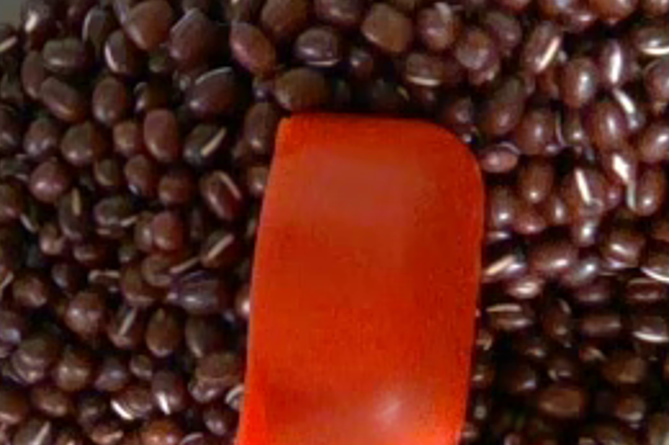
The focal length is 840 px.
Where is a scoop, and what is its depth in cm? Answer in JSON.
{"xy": [371, 207], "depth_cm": 11.0}
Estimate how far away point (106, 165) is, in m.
0.129
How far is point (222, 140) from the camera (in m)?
0.125
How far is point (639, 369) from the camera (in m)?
0.130
